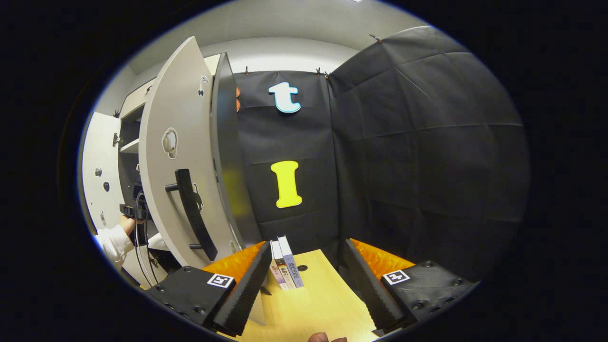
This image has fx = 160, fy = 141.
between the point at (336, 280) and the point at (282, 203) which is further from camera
the point at (282, 203)
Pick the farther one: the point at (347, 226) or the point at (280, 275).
the point at (347, 226)
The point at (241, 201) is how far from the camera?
20.5 inches
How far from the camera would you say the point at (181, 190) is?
5.3 inches
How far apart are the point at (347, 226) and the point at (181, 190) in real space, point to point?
41.4 inches
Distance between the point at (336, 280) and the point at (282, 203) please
24.4 inches
